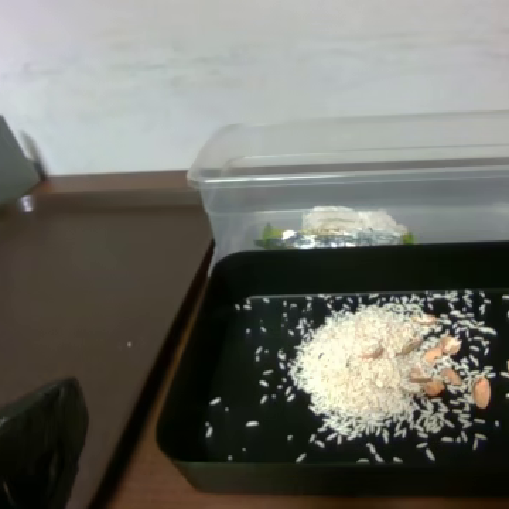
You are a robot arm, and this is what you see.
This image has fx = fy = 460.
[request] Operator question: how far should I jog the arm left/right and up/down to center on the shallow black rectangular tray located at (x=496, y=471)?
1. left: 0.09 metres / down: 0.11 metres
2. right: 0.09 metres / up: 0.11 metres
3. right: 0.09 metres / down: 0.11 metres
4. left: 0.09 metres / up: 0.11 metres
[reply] 3
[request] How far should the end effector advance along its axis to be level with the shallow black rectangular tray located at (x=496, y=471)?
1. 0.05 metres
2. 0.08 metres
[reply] 2
